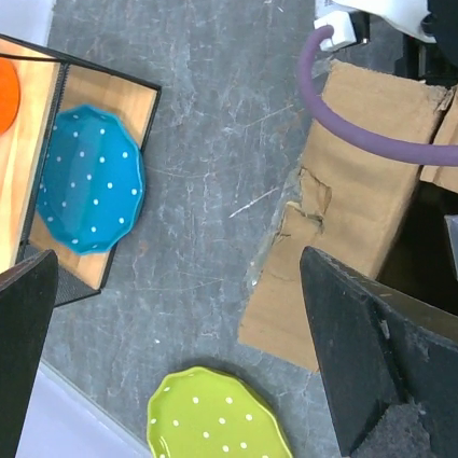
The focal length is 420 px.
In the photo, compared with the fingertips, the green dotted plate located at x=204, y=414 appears lower.
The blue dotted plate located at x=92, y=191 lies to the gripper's left.
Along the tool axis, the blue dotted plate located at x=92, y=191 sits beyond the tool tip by 29.2 cm.
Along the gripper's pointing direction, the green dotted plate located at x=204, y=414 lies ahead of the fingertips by 4.7 cm.
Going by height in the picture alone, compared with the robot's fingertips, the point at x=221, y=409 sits lower.
